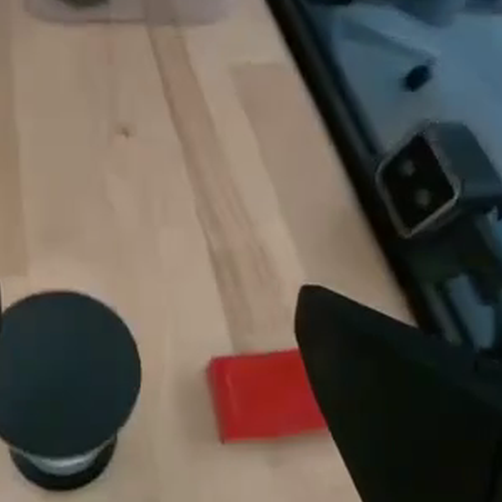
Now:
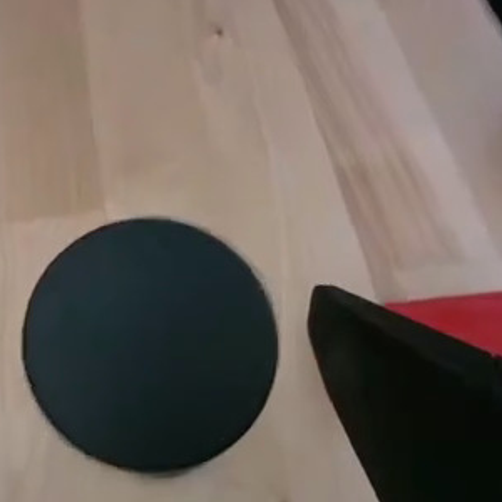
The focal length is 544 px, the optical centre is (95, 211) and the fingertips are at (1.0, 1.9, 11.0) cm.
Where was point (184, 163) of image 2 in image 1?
[94, 243]
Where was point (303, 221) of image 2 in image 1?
[183, 294]
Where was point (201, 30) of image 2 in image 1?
[112, 131]
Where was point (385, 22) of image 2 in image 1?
[253, 138]
